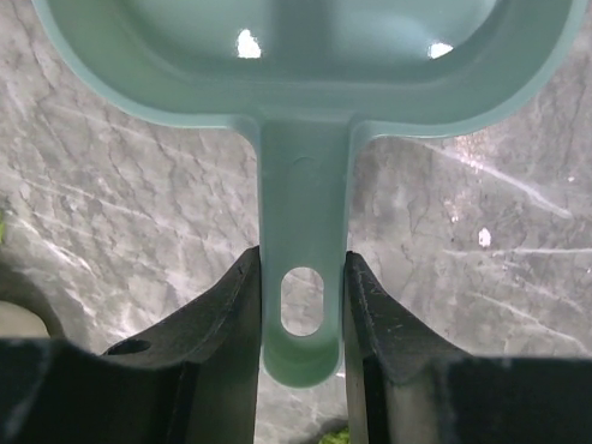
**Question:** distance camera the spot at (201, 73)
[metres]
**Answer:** 0.147

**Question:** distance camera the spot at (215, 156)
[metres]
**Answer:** 0.177

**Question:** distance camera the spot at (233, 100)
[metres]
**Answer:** 0.139

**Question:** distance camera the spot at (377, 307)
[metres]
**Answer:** 0.097

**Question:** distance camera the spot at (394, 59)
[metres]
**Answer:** 0.143

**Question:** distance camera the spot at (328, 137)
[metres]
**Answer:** 0.128

